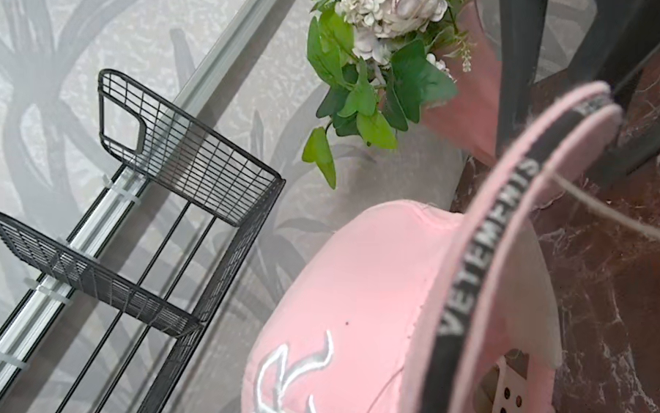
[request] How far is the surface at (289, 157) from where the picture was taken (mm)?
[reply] 688
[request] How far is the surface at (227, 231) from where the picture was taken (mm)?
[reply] 620
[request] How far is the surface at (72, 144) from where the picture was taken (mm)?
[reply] 575
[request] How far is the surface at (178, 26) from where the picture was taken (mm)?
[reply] 648
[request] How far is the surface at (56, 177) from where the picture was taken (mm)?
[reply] 563
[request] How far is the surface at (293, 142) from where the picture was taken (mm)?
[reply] 694
